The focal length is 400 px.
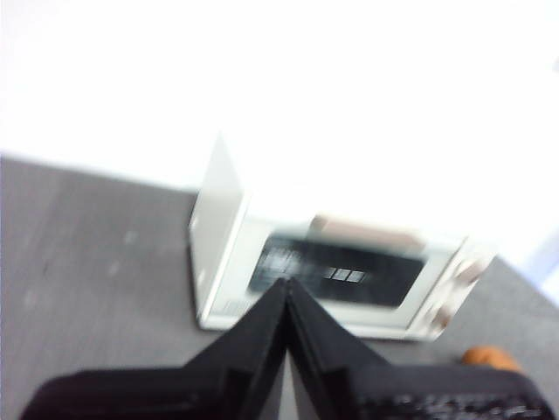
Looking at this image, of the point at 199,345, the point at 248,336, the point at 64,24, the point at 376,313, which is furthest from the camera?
the point at 64,24

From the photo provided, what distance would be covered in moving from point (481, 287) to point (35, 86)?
3.030 ft

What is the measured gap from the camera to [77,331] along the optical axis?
0.414m

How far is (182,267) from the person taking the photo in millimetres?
566

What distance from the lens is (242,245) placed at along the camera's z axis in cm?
41.2

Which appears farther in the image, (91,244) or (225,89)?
(225,89)

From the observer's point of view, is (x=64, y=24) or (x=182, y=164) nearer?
(x=64, y=24)

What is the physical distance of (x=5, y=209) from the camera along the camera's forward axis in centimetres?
54.0

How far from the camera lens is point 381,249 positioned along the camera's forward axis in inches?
18.52

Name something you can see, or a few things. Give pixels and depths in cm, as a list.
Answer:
- potato (491, 357): 55.6 cm
- oven (332, 272): 47.0 cm

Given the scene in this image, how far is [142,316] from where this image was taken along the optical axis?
46.3 cm

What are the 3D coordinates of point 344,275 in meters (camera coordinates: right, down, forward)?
(0.071, 0.078, 0.479)

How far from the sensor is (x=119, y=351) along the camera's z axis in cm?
41.1

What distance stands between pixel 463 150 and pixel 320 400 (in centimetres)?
95.2

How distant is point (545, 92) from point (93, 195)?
0.960m

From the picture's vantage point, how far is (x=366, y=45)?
0.720 meters

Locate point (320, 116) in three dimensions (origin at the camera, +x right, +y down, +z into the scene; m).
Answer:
(0.066, -0.183, 0.771)

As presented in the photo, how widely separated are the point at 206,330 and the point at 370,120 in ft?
1.759
